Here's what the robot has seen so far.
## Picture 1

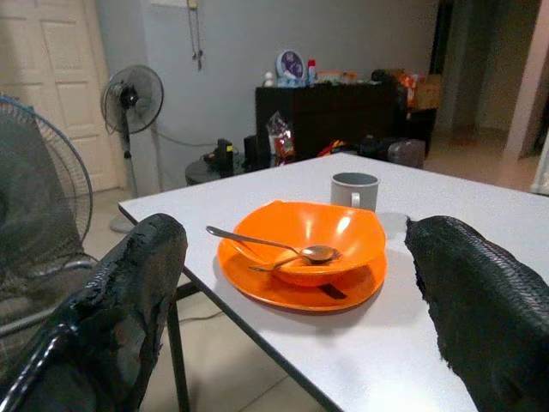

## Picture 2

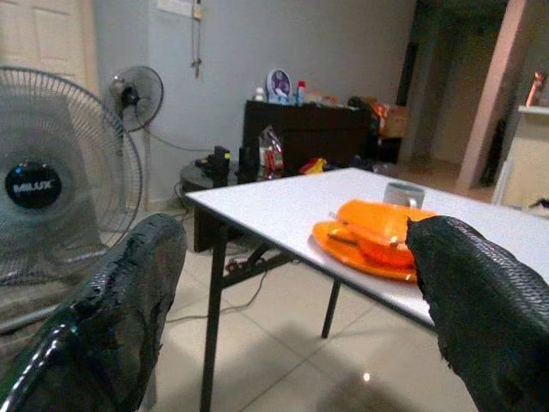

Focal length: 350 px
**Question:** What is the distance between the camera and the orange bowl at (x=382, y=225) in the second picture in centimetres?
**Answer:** 56.9

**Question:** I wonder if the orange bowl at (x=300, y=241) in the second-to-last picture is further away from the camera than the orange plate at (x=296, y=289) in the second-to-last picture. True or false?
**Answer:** true

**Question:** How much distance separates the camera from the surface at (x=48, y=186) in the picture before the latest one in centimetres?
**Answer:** 74.7

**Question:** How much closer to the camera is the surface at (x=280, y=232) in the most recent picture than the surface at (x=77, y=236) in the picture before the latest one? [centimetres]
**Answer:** 25.5

